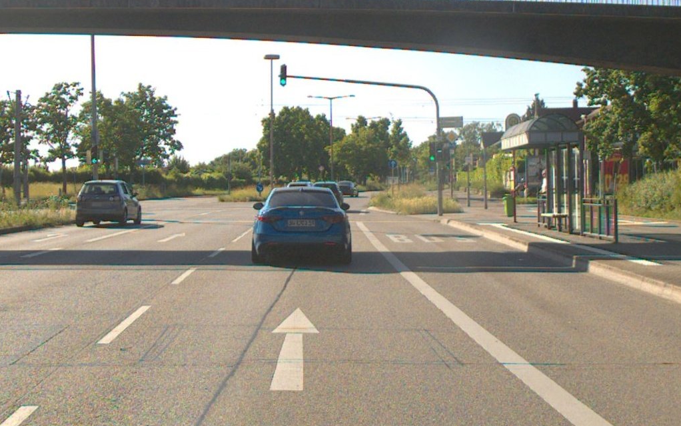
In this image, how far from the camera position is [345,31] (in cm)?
2918

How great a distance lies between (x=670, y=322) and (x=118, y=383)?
21.0 ft

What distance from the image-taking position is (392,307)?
13459mm

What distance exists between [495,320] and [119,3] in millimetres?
18342

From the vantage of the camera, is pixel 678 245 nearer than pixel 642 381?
No

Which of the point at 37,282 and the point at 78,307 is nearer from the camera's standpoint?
the point at 78,307

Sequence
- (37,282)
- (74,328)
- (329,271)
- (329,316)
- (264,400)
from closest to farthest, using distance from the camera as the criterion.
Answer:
(264,400) < (74,328) < (329,316) < (37,282) < (329,271)

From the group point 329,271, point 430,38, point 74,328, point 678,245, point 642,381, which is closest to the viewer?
point 642,381

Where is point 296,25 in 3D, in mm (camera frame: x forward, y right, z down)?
(29144, -1184, -4876)

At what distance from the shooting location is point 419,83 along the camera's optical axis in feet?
154

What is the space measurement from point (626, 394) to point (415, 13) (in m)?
22.1

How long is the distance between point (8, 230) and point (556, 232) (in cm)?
1636

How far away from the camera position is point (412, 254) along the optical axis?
72.9 ft

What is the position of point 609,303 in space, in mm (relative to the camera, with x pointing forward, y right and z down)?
(13792, 3403, 1079)

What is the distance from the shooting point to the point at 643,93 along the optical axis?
133ft

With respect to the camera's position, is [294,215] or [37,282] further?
[294,215]

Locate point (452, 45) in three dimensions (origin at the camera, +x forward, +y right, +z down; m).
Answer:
(29.80, 3.09, -4.42)

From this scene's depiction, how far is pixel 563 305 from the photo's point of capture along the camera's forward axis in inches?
530

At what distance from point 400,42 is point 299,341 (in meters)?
20.3

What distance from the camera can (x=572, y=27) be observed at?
29366mm

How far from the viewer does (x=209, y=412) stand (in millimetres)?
7445

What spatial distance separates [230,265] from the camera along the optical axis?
1931cm

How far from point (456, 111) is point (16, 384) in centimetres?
3954
